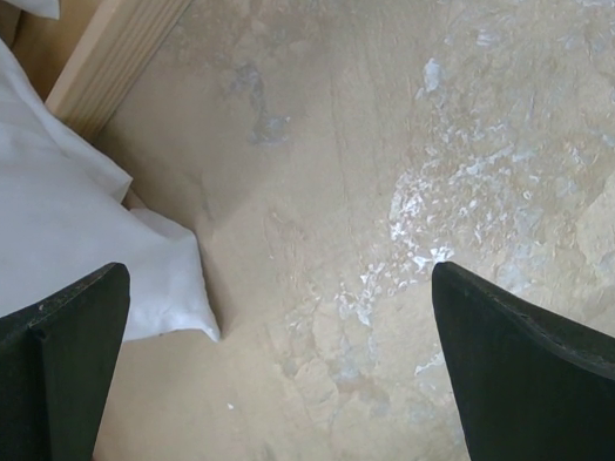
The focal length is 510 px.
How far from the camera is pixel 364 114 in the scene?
28.9 centimetres

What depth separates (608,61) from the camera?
223 millimetres

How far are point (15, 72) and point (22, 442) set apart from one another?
0.359m

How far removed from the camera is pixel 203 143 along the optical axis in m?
0.359

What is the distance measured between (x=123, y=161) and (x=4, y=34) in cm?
16.4

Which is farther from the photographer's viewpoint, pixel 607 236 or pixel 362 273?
pixel 362 273

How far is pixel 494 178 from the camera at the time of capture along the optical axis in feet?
0.855

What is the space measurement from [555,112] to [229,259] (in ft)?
0.761

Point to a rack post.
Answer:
[129,35]

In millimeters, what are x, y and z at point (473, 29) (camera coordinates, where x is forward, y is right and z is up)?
(248, 80, 97)

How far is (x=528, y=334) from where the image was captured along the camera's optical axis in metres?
0.093

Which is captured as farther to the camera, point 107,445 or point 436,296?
point 107,445

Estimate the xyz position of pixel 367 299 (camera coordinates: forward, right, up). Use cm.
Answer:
(31.9, 3.7, -4.3)

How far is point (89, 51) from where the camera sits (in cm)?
32.1

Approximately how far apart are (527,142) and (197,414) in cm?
34.5

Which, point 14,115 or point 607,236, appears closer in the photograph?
point 607,236

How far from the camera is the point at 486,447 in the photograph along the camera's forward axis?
11.3cm

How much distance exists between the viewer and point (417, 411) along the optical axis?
1.050 feet
